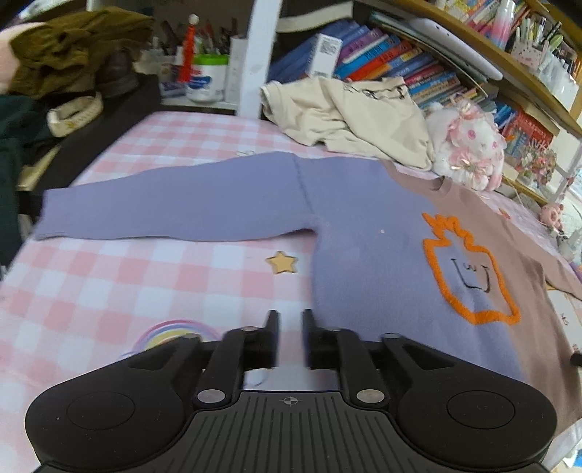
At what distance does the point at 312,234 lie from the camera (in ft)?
0.877

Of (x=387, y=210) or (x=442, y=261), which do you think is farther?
(x=387, y=210)

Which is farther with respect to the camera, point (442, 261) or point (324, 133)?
point (324, 133)

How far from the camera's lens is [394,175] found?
0.382 m

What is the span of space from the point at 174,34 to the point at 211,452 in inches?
29.22

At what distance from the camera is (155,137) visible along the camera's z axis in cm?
35.1

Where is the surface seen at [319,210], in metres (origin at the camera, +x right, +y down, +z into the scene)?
(0.028, -0.041, 0.274)

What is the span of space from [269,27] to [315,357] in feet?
1.557

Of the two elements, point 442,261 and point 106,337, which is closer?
point 106,337

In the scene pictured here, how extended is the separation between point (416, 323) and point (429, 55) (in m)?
0.558

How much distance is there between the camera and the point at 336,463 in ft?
0.129

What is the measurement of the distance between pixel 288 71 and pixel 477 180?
450 millimetres

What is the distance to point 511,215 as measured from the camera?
0.471m

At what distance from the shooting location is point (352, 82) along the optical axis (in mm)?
466

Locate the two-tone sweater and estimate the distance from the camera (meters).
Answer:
(364, 226), 0.274 meters

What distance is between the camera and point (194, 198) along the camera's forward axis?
26.2 centimetres

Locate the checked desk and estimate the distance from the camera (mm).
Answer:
[109, 284], 179 mm

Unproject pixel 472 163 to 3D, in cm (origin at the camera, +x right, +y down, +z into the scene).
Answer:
(36.4, -17.7, 43.9)

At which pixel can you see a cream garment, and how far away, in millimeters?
[349,113], 424 millimeters

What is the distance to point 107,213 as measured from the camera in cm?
22.5
